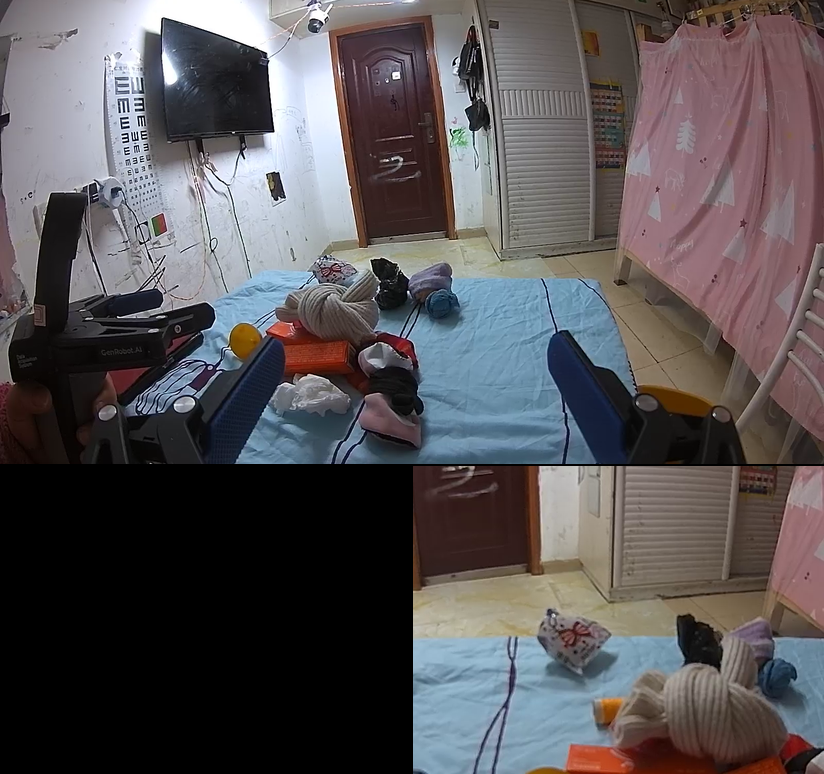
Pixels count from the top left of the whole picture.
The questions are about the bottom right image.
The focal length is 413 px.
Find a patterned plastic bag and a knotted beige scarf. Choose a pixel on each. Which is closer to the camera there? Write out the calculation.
Patterned plastic bag: at (570, 642), depth ≈ 35.6 cm
Knotted beige scarf: at (706, 713), depth ≈ 22.0 cm
Compare the depths: 22.0 < 35.6
Answer: knotted beige scarf
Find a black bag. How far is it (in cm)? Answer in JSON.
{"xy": [697, 640], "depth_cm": 33.7}
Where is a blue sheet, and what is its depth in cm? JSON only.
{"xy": [440, 713], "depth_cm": 31.0}
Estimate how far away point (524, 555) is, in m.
2.682
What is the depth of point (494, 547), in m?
2.582
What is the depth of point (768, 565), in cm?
260.9
